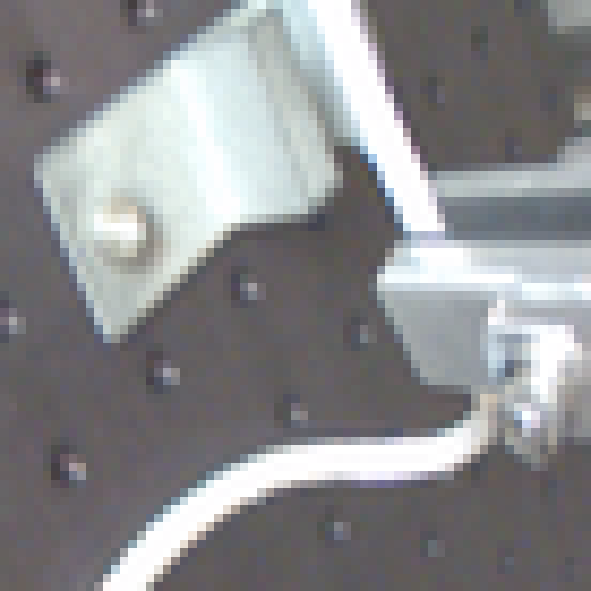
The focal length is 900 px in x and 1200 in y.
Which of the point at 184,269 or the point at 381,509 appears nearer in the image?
the point at 184,269

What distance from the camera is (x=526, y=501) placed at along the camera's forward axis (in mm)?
264

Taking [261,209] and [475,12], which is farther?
[475,12]

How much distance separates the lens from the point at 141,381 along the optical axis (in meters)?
0.18

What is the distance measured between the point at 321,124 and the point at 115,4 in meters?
0.05

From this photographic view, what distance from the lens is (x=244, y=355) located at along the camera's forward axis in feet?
0.65

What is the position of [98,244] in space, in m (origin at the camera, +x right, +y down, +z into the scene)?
(-0.038, -0.007, 0.169)

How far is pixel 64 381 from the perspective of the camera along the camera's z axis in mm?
169

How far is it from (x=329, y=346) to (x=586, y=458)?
118 millimetres

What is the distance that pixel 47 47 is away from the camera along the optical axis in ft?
0.55

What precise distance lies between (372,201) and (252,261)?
39 millimetres

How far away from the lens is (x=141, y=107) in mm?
178

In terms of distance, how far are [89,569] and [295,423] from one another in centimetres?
5.6

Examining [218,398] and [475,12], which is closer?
[218,398]

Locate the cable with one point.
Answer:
(364,81)

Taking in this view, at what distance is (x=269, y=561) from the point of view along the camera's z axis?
0.662ft

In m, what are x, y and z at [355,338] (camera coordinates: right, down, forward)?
(0.015, 0.008, 0.222)

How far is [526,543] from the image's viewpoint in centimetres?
26.4
